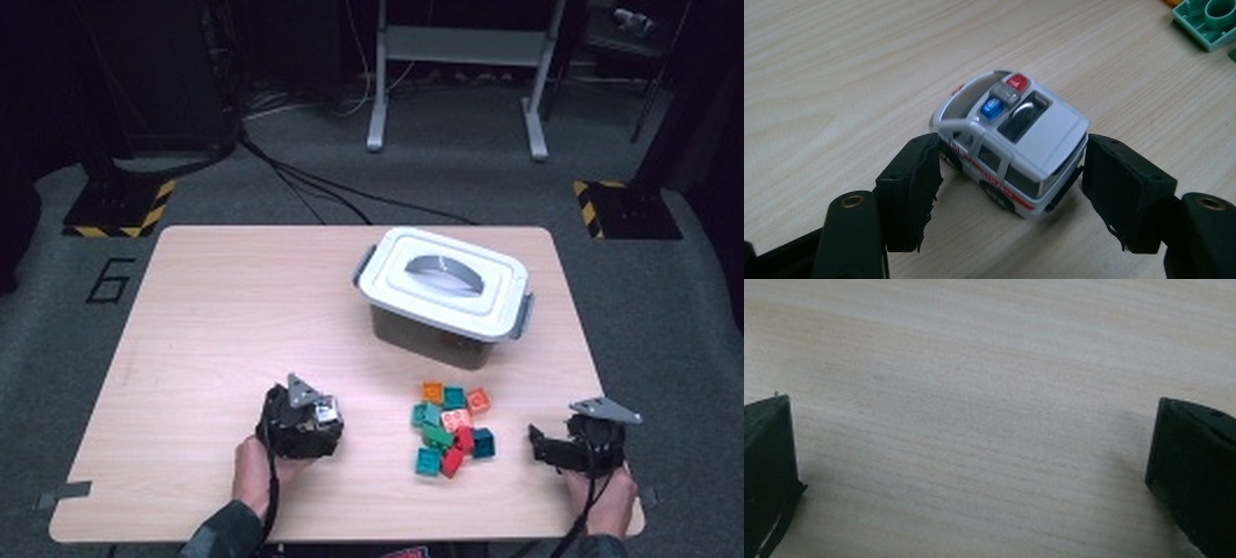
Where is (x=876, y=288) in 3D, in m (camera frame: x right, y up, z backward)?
(-0.035, 0.040, -0.124)

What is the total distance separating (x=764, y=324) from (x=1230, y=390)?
13.2cm

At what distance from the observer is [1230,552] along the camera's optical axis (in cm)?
7.7

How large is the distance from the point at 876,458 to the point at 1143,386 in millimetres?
74

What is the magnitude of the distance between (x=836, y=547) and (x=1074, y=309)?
0.093 meters

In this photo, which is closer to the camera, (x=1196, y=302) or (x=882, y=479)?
(x=882, y=479)

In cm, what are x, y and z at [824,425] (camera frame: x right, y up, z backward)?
(-4.2, -0.2, -10.3)

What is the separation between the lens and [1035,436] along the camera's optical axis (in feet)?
0.358

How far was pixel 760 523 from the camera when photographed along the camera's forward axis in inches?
2.77

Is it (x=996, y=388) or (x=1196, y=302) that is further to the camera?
(x=1196, y=302)

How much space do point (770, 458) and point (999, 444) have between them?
2.15 inches

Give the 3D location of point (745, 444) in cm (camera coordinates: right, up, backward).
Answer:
(-4.0, -0.4, -6.4)

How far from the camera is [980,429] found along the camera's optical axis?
108 mm

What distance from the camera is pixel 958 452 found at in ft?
0.344

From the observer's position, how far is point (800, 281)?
122 millimetres

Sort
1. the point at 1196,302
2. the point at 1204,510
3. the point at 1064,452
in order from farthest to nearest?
the point at 1196,302 > the point at 1064,452 > the point at 1204,510

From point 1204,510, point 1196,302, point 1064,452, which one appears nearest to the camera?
point 1204,510

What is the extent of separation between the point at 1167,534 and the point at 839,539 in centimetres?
7.4

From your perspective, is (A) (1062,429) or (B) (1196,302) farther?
(B) (1196,302)

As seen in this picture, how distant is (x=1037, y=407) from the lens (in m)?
0.113

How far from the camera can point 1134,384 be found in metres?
0.120

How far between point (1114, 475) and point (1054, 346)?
39 millimetres

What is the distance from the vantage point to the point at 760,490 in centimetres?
6.9
